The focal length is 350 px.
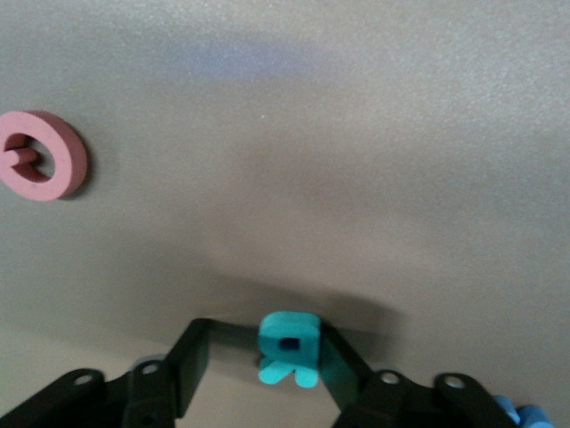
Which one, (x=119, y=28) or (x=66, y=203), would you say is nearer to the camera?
(x=119, y=28)

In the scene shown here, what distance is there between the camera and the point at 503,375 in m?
0.144

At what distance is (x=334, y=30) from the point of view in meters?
0.103

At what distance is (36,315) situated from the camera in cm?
16.0

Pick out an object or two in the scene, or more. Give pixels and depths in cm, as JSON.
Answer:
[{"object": "red letter", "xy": [41, 166], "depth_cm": 13.0}, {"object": "teal letter", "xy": [288, 348], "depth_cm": 14.3}]

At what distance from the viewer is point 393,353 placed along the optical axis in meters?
0.146

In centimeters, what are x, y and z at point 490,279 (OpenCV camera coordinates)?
(7.6, 2.3, 12.8)

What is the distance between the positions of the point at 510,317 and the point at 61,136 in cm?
17.8

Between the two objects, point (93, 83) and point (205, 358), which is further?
point (205, 358)

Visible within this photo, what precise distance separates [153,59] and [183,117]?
0.066 ft

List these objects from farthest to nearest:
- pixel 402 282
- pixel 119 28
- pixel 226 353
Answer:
pixel 226 353, pixel 402 282, pixel 119 28

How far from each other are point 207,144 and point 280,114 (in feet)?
0.091

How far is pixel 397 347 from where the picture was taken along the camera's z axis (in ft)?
0.473

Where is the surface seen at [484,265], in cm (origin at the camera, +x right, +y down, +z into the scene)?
(7.2, 1.7, 12.6)

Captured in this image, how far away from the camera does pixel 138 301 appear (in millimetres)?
150

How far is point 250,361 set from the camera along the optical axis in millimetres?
156

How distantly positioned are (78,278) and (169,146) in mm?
76

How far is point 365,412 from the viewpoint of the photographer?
0.088 m
